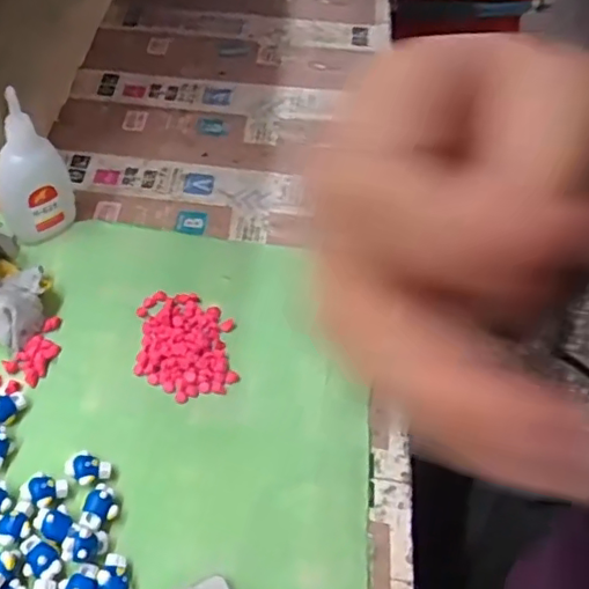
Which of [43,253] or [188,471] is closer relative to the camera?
[188,471]

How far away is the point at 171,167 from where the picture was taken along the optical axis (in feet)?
1.427

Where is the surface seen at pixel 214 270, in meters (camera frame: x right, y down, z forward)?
(-0.052, -0.015, 0.387)

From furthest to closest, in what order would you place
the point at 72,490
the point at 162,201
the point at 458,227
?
the point at 162,201 → the point at 72,490 → the point at 458,227

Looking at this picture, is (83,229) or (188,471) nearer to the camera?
(188,471)

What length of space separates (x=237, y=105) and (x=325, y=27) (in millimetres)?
116

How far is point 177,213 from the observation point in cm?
41.0

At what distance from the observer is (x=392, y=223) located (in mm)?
123

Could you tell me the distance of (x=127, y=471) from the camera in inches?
11.88

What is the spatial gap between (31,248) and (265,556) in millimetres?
224

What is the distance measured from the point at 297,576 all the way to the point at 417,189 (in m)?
0.218

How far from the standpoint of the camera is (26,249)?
373mm

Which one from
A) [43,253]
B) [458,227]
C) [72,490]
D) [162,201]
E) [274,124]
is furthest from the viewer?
[274,124]

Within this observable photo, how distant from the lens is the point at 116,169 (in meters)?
0.429

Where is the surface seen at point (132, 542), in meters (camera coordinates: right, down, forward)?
(-0.076, 0.114, 0.282)

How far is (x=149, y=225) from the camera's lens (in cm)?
39.9

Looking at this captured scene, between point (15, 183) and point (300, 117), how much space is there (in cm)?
21.4

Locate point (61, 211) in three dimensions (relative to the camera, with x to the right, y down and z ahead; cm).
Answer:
(-14.5, -5.2, 37.7)

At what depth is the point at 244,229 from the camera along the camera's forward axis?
1.342 ft

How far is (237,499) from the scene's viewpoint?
0.301m

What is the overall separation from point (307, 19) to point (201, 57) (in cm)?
9.7

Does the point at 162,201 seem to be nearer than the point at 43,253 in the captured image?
No

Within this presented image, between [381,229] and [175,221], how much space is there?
0.978 ft
